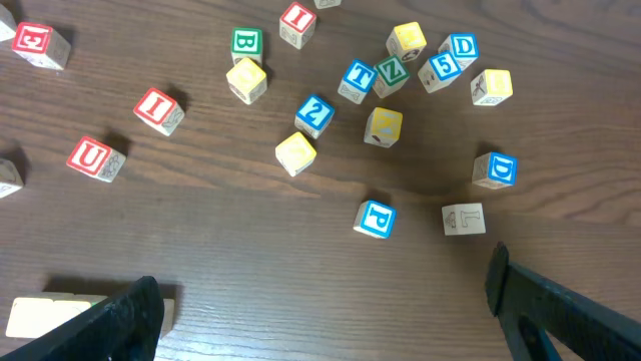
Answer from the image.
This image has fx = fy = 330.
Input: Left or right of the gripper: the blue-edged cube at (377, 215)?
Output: Right.
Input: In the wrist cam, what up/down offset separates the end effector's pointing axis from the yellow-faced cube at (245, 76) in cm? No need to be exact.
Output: Up: 3 cm.
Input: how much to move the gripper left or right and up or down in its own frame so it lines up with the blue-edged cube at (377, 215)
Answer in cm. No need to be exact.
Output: Right: 6 cm / down: 9 cm.
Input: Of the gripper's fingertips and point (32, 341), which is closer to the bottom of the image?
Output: Point (32, 341).
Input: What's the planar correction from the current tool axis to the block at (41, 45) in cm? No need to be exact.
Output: Left: 27 cm / up: 6 cm.
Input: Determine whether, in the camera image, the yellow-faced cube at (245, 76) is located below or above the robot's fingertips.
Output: Above.
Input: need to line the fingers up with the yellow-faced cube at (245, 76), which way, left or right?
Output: Left.
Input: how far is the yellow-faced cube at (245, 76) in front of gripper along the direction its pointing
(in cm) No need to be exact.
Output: 27 cm.
